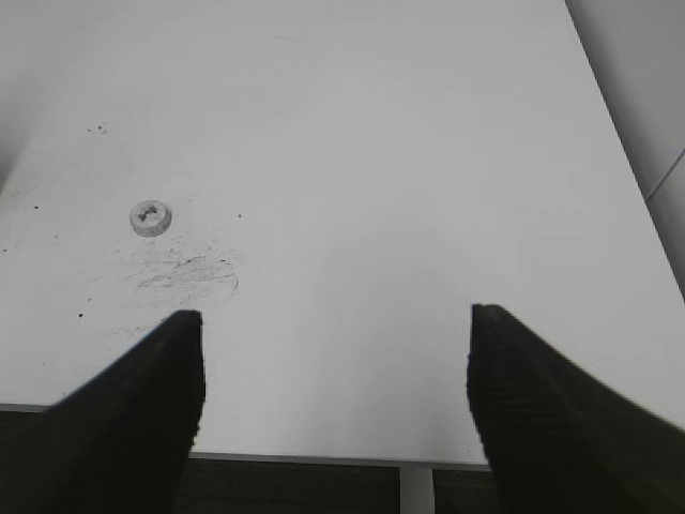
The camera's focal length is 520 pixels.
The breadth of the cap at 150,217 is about 3 cm.
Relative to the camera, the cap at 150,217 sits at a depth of 42 cm.
